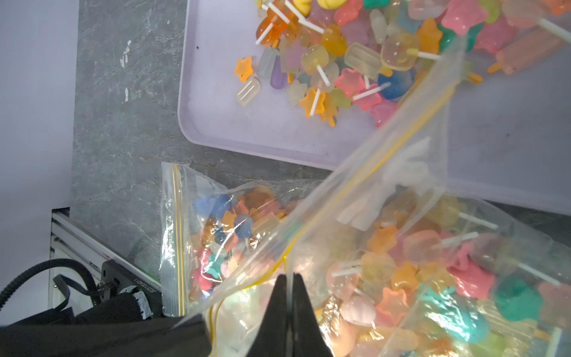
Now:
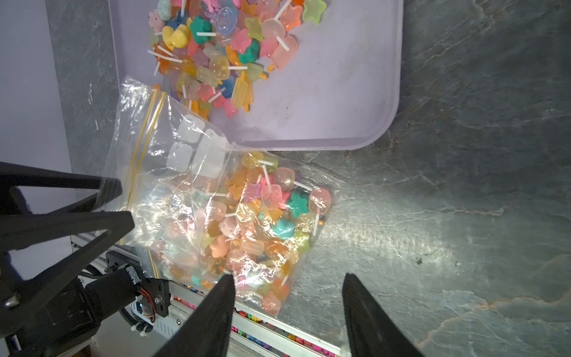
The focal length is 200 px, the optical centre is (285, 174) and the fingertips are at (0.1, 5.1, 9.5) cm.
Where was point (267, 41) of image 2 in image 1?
[504, 25]
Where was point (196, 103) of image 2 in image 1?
[323, 96]
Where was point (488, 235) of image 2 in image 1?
out of view
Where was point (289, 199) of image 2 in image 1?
[499, 287]
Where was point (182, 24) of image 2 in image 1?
out of view
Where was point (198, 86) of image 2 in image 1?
[338, 71]
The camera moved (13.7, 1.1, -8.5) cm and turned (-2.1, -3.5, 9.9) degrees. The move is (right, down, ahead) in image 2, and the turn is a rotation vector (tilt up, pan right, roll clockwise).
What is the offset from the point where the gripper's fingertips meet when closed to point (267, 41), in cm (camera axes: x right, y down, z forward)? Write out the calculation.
Same point in image 1: (504, 25)
Lens distortion: small
Corrected for the turn = (504, 25) rotated by (2.1, 3.5, -9.9) degrees = (507, -39)
Shift in x = 507 - 267 = 240 px
Pixels from centre = 507 - 285 = 222 px
Depth = (focal length × move right - pixels from centre × move ahead) / shift = (200 × 13.7 - 222 × (-8.5)) / 240 = (2740 - (-1887)) / 240 = 4627 / 240 = 19.3 cm
Right of the camera ≈ -1.7 cm
Down from the camera ≈ -12.0 cm
Offset = (right, down, depth) - fingertips = (-1.7, -12.0, 19.3) - (0.1, 5.1, 9.5) = (-1.8, -17.1, 9.8) cm
Between the fingers? no
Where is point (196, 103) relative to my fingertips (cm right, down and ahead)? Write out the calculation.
Same point in image 1: (323, 96)
Lens distortion: small
Corrected for the turn = (323, 96) rotated by (2.1, 3.5, -9.9) degrees = (321, 80)
Shift in x = 321 - 196 = 125 px
Pixels from centre = 321 - 285 = 36 px
Depth = (focal length × move right - pixels from centre × move ahead) / shift = (200 × 13.7 - 36 × (-8.5)) / 125 = (2740 - (-306)) / 125 = 3046 / 125 = 24.4 cm
Right of the camera ≈ -10.9 cm
Down from the camera ≈ -8.1 cm
Offset = (right, down, depth) - fingertips = (-10.9, -8.1, 24.4) - (0.1, 5.1, 9.5) = (-11.0, -13.2, 14.9) cm
Between the fingers? no
